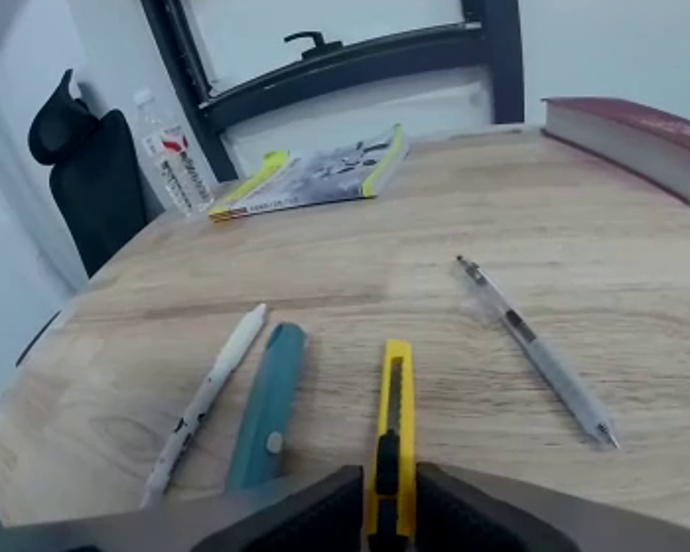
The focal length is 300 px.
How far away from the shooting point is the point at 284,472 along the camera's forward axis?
0.116 m

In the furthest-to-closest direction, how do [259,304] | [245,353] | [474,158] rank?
[474,158]
[259,304]
[245,353]

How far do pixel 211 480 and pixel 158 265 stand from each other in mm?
346

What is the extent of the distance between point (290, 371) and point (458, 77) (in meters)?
0.875

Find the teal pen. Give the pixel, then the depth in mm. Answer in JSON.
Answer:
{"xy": [267, 411], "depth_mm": 123}

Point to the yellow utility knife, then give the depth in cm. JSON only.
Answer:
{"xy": [389, 411], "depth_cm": 11.9}

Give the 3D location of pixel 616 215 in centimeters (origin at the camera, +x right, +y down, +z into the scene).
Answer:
(21.8, -5.7, 18.4)

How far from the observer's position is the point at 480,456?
94 millimetres

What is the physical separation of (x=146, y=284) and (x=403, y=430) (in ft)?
1.207

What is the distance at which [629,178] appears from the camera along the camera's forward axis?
8.86 inches

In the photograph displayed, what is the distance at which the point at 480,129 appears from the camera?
1.537 ft

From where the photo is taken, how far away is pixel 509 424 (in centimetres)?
10.0

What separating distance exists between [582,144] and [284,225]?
389 mm

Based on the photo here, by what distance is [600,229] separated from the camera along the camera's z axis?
0.176 metres

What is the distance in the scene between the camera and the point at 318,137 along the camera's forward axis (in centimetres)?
93.8

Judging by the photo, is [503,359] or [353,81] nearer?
[503,359]

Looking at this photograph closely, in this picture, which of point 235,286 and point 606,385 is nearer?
point 606,385

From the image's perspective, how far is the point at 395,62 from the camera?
2.308 ft

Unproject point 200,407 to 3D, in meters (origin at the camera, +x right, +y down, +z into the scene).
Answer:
(-0.084, 0.071, 0.152)
